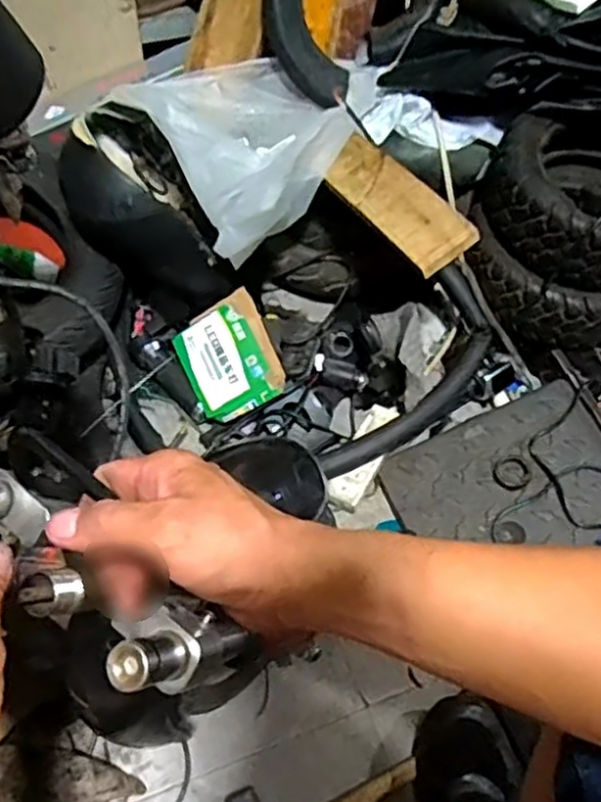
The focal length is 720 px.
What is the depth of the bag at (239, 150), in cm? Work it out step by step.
Opposite edges: (115, 87), (255, 250)
True size ≈ 25.5 cm
Size in the image = √((255 − 115)² + (250 − 87)²) = 215 px
Depth = focal length × true size ÷ size in the image = 720 × 25.5 ÷ 215 = 85.4 cm
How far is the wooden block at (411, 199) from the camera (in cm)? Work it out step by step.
Opposite edges: (342, 150), (458, 258)
True size ≈ 17.7 cm
Size in the image = √((458 − 342)² + (258 − 150)²) = 158 px
Depth = focal length × true size ÷ size in the image = 720 × 17.7 ÷ 158 = 80.7 cm
